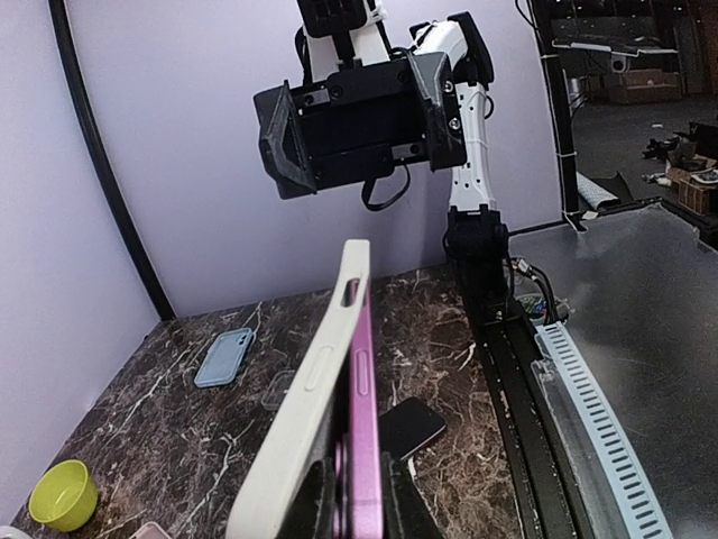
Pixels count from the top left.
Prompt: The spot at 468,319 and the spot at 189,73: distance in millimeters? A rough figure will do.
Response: 724 mm.

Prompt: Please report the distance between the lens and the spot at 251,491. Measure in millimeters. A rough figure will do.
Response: 72 mm.

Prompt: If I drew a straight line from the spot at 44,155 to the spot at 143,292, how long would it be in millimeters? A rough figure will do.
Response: 426 mm.

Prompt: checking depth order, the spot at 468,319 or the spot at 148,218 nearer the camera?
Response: The spot at 468,319.

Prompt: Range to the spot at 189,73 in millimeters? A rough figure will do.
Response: 690 mm.

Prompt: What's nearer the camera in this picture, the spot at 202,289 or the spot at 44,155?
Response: The spot at 44,155.

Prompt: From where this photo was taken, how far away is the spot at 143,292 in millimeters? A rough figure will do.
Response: 892 mm.

